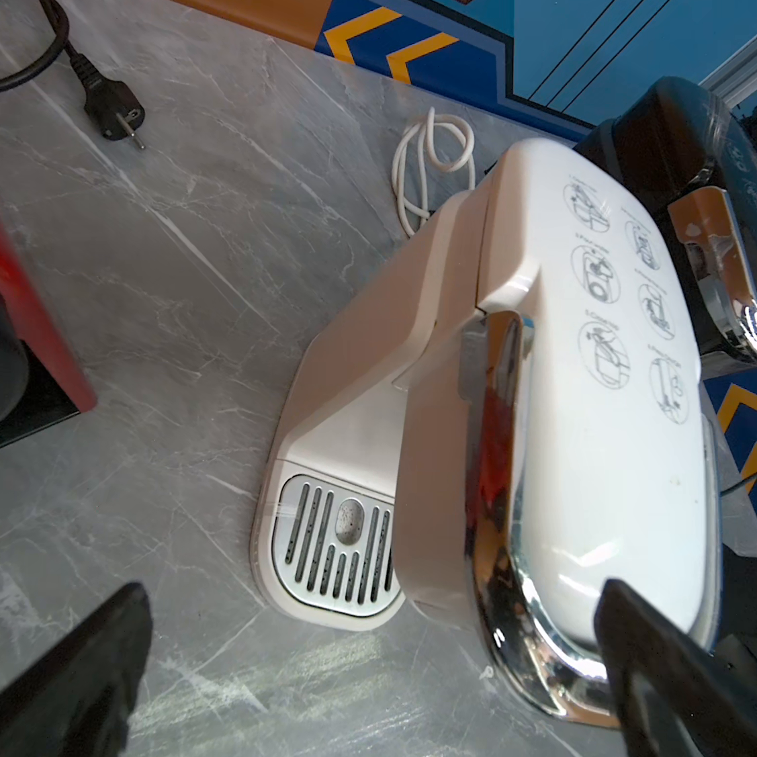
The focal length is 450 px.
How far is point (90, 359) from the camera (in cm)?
29.4
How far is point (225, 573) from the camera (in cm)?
28.7
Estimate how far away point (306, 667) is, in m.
0.29
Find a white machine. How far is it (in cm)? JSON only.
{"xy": [491, 455], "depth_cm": 12.7}
